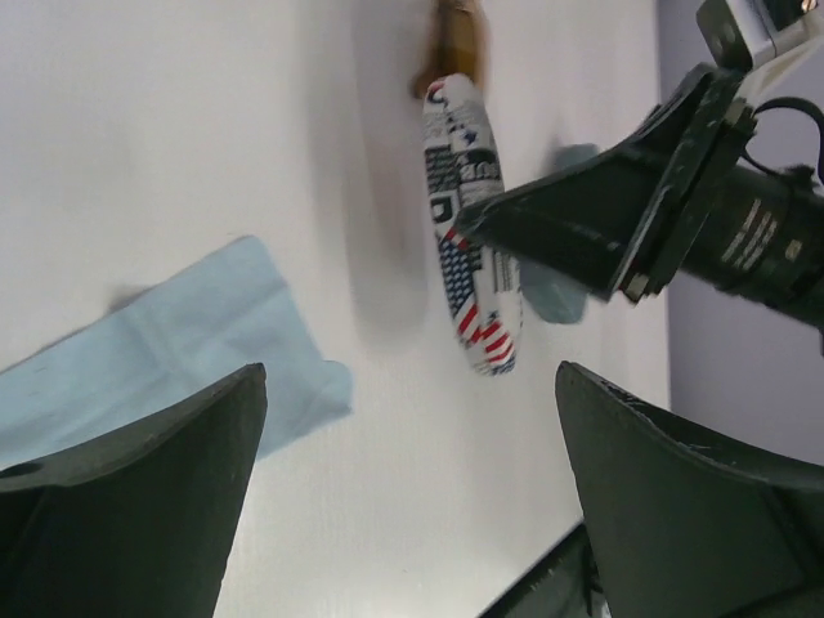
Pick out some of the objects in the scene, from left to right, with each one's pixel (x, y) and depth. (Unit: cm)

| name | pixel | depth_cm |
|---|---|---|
| light blue cloth | [232, 309] | 22.1 |
| brown bottle | [456, 44] | 31.9 |

